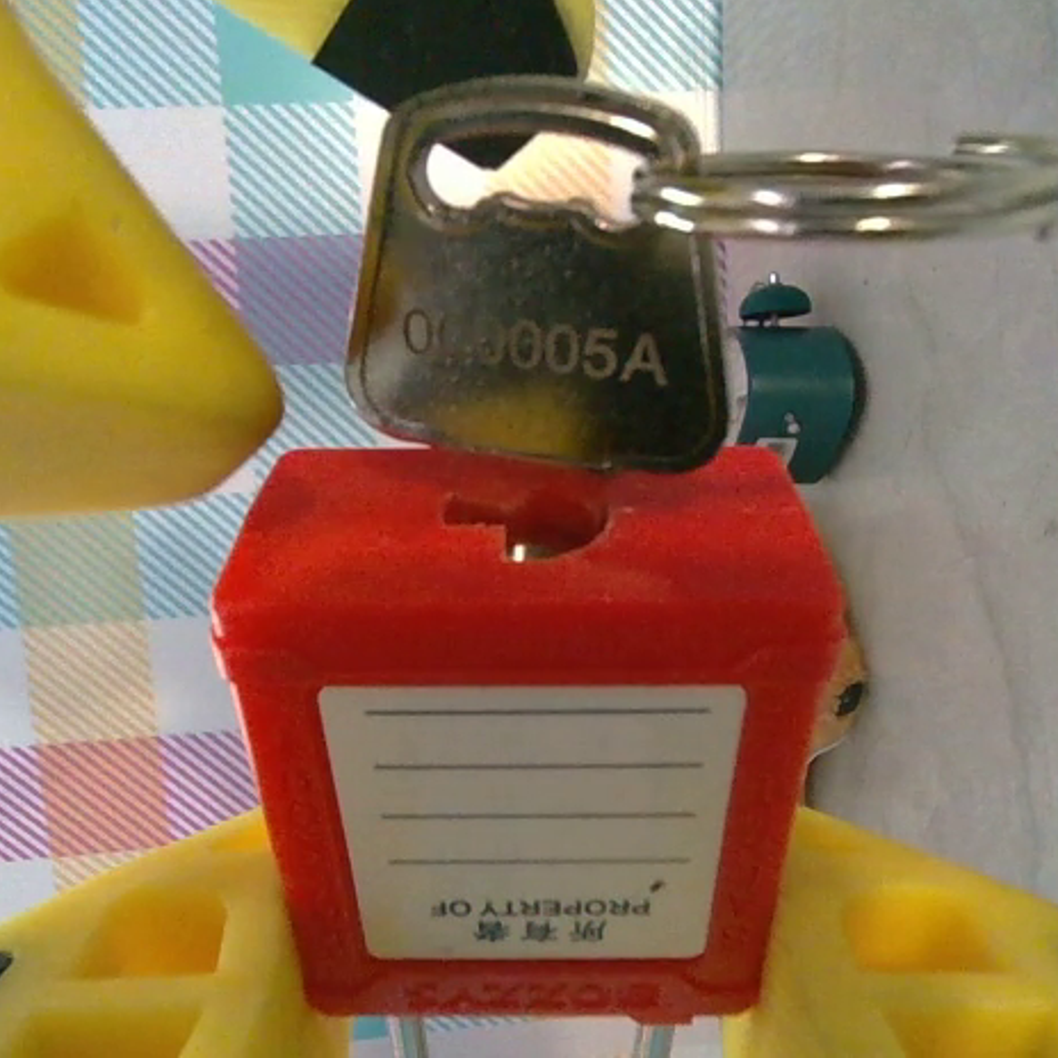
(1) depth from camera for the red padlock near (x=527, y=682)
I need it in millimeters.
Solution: 55 millimeters
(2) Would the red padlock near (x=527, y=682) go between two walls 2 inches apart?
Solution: Yes
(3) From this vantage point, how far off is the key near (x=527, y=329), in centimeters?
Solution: 6 centimeters
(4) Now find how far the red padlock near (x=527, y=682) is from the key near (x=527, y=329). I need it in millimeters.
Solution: 23 millimeters
